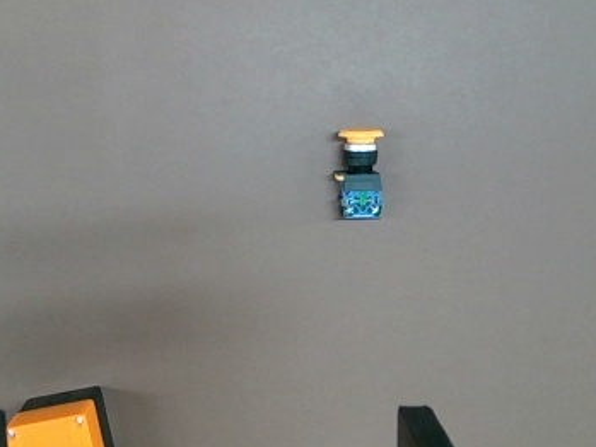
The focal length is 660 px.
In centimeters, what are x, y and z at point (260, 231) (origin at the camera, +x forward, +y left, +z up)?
(60.0, 3.5, -0.6)

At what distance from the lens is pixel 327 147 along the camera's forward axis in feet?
1.95

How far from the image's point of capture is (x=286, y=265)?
1.989 feet

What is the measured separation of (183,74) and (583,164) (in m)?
0.37

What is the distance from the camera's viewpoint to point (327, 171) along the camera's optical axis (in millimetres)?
597

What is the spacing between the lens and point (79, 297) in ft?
1.95

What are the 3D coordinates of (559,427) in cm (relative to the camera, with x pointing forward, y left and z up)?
(65.2, -24.4, -19.1)

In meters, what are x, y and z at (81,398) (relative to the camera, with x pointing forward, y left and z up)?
(0.595, 0.197, -0.158)

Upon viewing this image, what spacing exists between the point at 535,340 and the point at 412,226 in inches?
6.26

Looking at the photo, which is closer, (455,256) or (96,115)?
(96,115)

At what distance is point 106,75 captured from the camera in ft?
1.86

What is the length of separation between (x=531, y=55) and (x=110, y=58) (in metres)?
0.38

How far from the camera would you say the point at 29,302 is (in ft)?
1.94

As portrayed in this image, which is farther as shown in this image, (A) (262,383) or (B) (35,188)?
(A) (262,383)

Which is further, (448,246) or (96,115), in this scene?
(448,246)

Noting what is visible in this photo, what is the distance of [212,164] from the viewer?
1.927ft

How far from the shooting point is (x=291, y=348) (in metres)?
0.62

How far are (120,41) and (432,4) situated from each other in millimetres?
278

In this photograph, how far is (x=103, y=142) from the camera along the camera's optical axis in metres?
0.58

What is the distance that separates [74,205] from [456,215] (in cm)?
34.6

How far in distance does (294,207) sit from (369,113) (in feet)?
0.35
